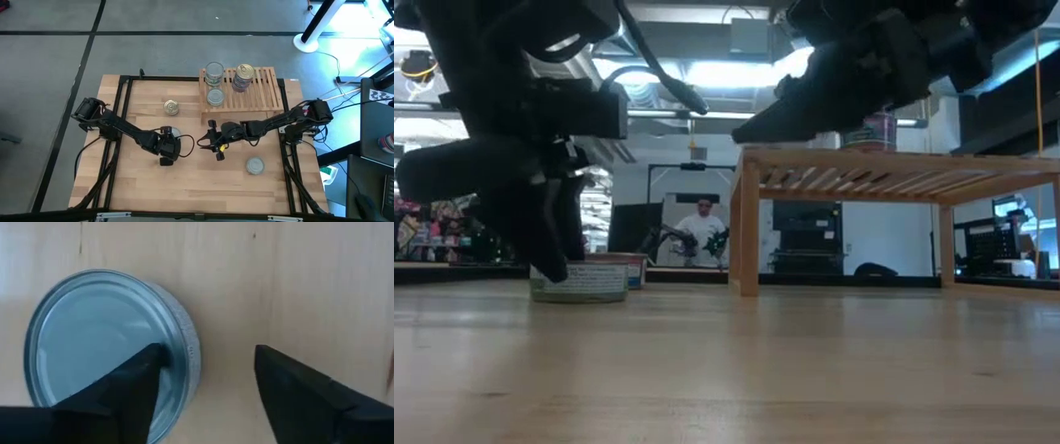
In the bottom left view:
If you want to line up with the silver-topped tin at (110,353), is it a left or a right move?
left
